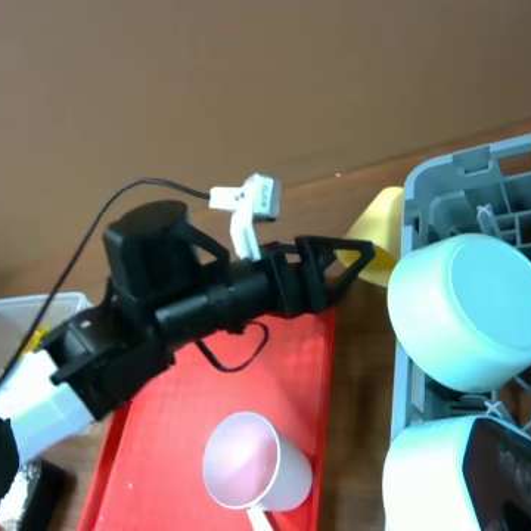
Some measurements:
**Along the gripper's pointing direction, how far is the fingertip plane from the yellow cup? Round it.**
38 cm

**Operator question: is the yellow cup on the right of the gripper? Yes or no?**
yes

